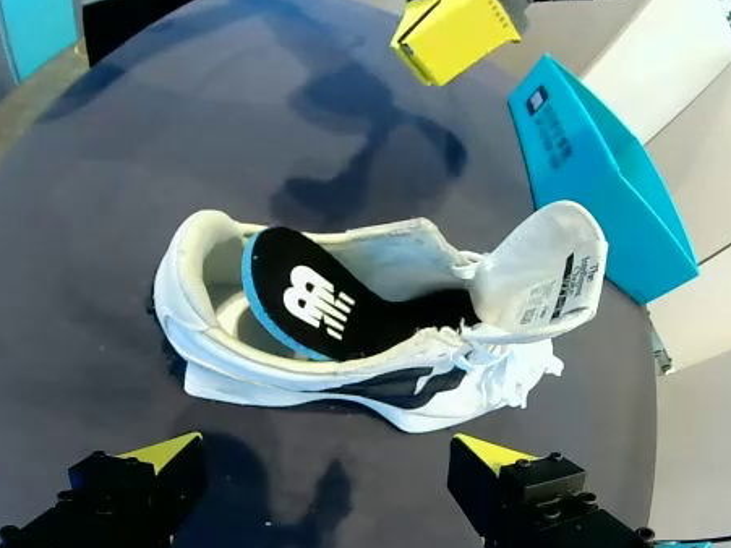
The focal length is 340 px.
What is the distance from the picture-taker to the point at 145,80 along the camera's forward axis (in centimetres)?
30.3

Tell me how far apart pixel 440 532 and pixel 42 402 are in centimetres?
31.0

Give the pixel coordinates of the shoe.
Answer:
(355, 357)

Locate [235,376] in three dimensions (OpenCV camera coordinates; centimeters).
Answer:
(-6.3, 4.9, 15.2)

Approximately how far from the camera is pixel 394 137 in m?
0.38

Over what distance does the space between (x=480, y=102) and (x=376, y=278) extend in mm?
501

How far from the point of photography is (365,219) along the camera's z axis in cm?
30.4

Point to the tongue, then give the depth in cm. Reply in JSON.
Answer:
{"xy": [548, 278], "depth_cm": 14.3}

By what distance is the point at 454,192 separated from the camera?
0.37 m

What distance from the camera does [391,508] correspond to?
20.0 centimetres

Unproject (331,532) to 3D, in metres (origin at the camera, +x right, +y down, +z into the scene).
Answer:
(-0.018, 0.171, 0.179)

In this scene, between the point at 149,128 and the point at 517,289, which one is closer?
the point at 517,289

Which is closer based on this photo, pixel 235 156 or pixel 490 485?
pixel 490 485

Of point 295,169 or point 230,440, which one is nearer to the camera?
point 230,440

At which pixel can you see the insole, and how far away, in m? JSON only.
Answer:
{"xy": [302, 308], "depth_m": 0.145}

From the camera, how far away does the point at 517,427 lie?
267mm

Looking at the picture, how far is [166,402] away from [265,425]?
0.07 metres

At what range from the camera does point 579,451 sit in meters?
0.28

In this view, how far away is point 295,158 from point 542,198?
32.7cm

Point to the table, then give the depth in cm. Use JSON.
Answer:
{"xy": [112, 161], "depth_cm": 24.2}

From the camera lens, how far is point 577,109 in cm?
37.4
